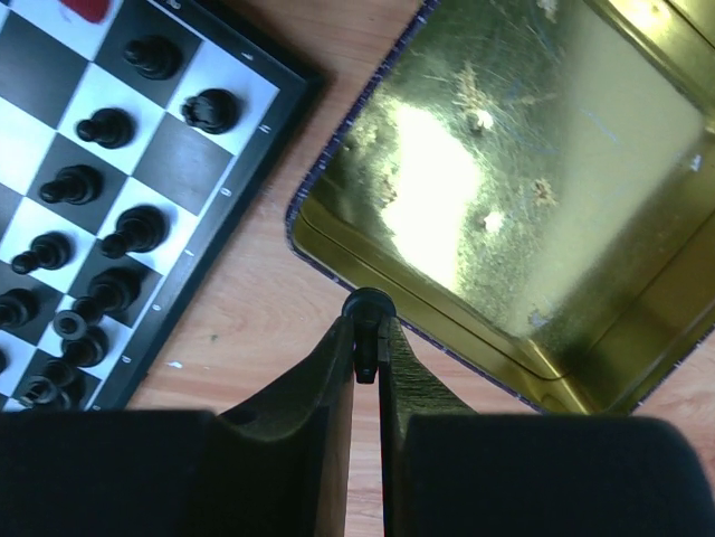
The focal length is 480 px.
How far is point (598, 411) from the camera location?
21.7 cm

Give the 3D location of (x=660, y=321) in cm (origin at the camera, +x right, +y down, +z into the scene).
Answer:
(14.2, 2.5, 21.5)

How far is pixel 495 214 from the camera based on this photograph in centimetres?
22.4

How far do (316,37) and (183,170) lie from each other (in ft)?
0.259

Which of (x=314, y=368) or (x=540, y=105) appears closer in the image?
(x=314, y=368)

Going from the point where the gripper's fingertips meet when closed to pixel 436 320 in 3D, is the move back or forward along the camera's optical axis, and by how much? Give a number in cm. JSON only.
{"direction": "forward", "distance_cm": 6.7}

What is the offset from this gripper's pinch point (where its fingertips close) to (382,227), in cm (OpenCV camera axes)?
(0.9, -3.8, 7.7)

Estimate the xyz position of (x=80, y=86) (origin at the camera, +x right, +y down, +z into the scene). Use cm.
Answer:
(-10.8, -7.1, 19.3)

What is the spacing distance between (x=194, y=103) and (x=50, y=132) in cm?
6.6

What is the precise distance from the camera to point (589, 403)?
0.740 ft

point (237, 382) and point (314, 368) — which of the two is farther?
point (237, 382)

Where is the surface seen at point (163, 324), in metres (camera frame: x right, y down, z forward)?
(-0.088, 0.026, 0.225)

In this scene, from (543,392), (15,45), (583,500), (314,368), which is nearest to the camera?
(583,500)

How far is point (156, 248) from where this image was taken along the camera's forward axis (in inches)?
8.43

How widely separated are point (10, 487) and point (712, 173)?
27.3 centimetres

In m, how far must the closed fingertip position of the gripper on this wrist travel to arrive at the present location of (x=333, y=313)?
0.095

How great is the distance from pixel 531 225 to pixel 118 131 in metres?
0.183

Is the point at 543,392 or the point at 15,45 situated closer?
the point at 15,45

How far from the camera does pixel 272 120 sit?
198mm

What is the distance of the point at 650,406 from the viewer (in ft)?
0.865

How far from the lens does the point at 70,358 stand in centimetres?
21.5

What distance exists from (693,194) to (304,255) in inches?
7.42

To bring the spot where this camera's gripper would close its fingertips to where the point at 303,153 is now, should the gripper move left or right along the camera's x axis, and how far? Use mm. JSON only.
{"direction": "left", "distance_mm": 28}

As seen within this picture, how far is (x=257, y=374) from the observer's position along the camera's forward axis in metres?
0.254

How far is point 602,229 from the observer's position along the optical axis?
0.226 m

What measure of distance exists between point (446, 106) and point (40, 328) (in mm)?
208

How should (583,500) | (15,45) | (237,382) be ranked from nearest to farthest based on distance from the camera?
(583,500)
(15,45)
(237,382)
